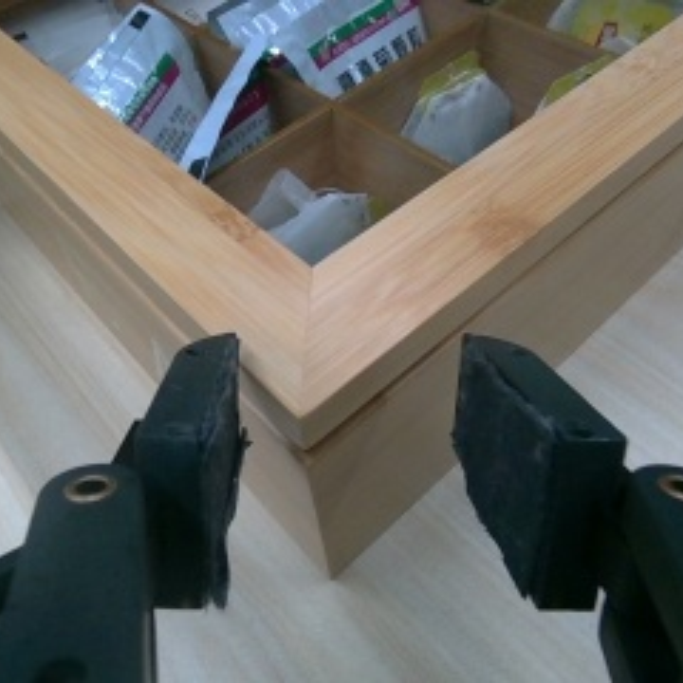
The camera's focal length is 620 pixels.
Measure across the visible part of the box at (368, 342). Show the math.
Physical size ≈ 13.2 cm
Opposite edges: (368, 81), (368, 542)
Apparent size = 542 - 81 = 461 px
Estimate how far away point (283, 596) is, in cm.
17.1
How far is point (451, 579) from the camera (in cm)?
16.9
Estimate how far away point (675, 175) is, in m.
0.165
